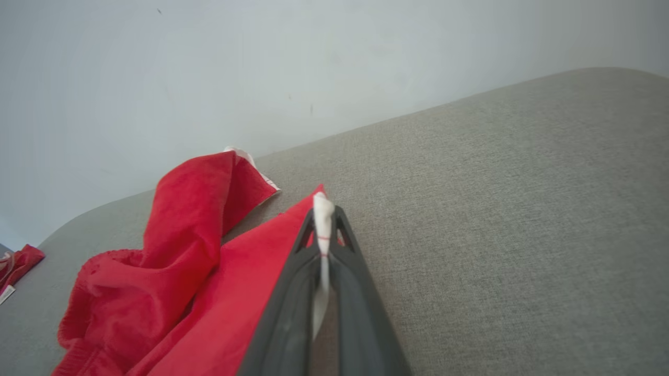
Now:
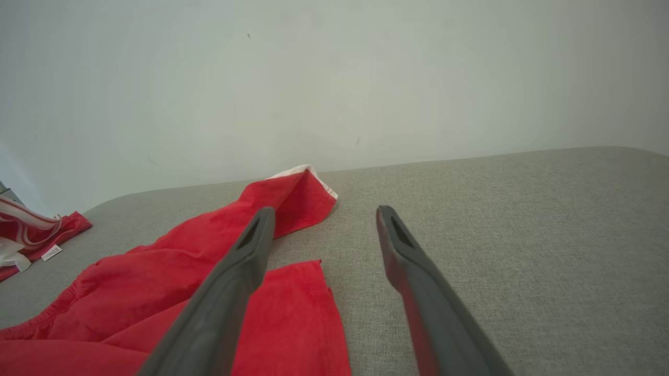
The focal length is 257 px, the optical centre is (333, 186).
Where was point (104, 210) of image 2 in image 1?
[57, 236]
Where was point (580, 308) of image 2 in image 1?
[531, 287]
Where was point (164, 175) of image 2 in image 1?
[122, 183]
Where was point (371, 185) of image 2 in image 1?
[315, 162]
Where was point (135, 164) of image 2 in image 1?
[89, 177]
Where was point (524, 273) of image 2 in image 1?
[468, 250]
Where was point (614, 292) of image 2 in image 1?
[573, 260]
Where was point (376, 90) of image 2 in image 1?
[315, 48]
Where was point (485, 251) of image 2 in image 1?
[427, 227]
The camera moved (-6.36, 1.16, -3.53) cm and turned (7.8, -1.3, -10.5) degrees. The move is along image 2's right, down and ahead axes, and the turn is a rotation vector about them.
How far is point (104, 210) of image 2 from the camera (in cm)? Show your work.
In image 1: (57, 236)
Lens distortion: too large to triangulate
Depth: about 47.0 cm
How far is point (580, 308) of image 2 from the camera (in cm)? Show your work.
In image 1: (531, 287)
Lens distortion: too large to triangulate
Depth: about 15.8 cm
